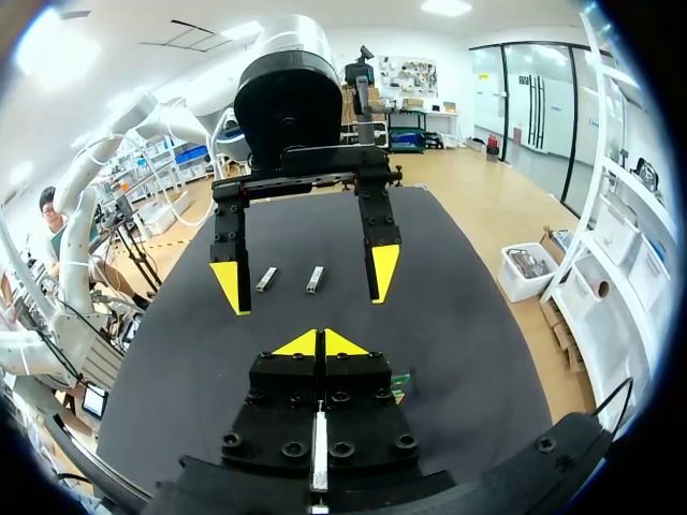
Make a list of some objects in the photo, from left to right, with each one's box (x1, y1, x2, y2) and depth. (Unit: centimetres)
- white plastic bin: [146, 205, 175, 235]; 229.8 cm
- blue plastic crate: [175, 146, 208, 164]; 325.0 cm
- brown cardboard box: [403, 98, 424, 111]; 280.9 cm
- white plastic bin: [440, 133, 458, 148]; 309.2 cm

